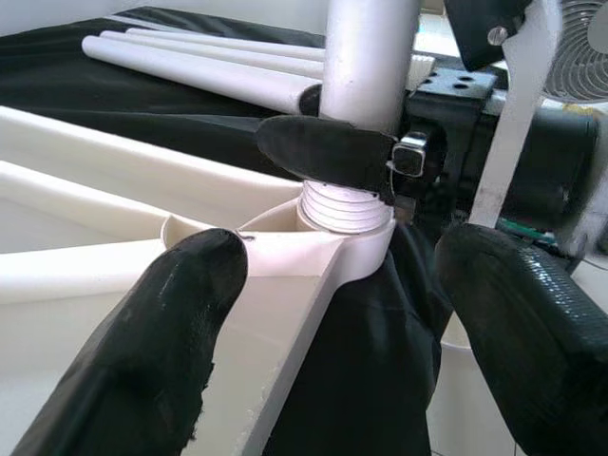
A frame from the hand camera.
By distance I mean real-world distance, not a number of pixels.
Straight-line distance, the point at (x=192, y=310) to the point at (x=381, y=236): 16.2 cm.
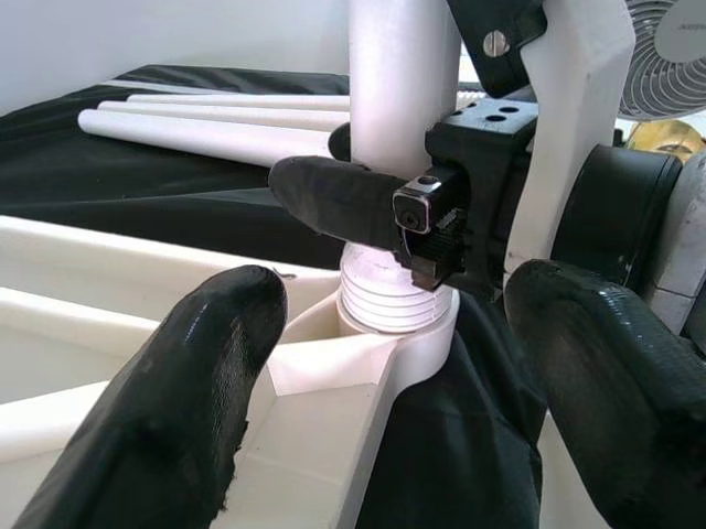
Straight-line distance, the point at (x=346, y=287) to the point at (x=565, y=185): 12.1 cm.
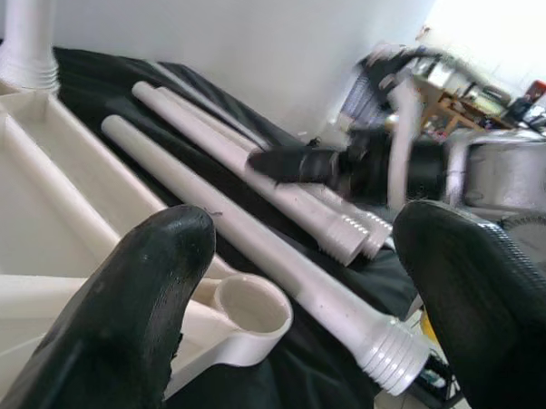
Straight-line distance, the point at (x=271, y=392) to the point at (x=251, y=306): 5.9 cm.
